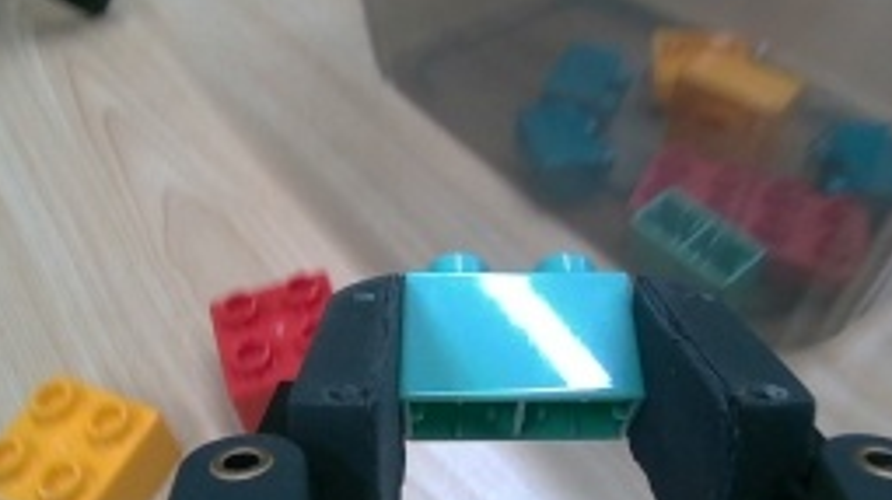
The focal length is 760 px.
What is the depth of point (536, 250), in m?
0.23
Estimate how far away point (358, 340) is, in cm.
8.5
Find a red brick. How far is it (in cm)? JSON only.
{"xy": [264, 333], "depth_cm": 18.8}
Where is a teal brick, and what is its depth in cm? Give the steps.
Location: (515, 333)
Endpoints: (521, 274), (521, 438)
Size in the image = 438 - 274 = 164 px
Real size ~ 2.3 cm
Distance from the camera = focal length * real size / size in the image = 760 * 2.3 / 164 = 10.7 cm
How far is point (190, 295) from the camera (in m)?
0.23
